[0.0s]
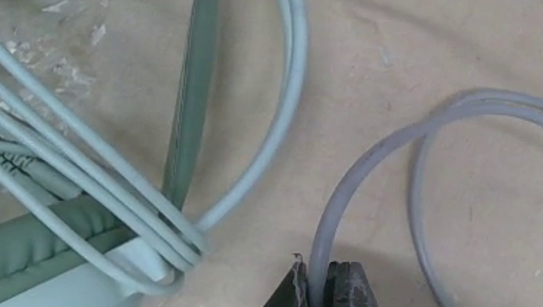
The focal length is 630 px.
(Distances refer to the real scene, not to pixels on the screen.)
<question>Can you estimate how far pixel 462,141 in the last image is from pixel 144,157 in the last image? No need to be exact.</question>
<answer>~14 cm</answer>
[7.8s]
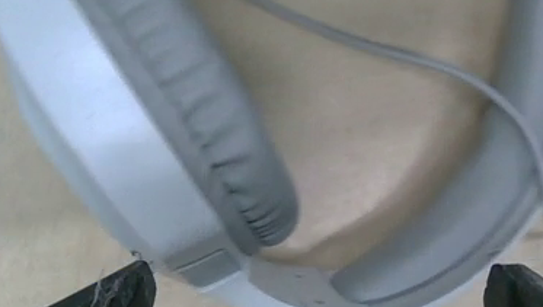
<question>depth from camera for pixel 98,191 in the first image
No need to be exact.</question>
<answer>~19 cm</answer>
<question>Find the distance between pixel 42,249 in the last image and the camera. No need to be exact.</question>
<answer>~25 cm</answer>
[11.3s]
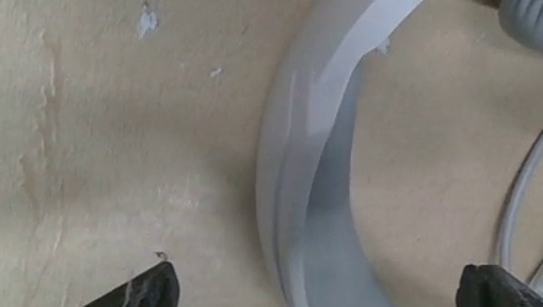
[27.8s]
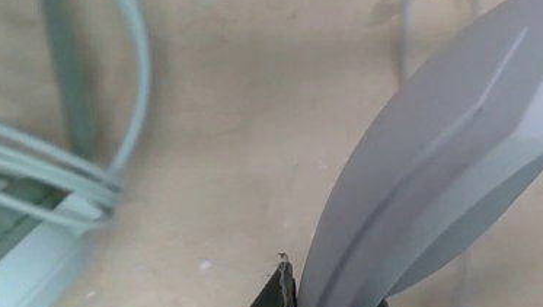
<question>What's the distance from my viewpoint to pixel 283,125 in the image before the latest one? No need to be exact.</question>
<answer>~16 cm</answer>
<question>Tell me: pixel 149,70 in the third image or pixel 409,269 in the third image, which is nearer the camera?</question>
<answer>pixel 149,70 in the third image</answer>
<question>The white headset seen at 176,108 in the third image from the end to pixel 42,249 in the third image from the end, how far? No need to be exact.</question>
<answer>~12 cm</answer>
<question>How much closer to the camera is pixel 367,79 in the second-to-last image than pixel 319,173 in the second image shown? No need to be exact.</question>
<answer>7 cm</answer>
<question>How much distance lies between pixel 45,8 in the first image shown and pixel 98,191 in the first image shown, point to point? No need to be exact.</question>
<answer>~10 cm</answer>
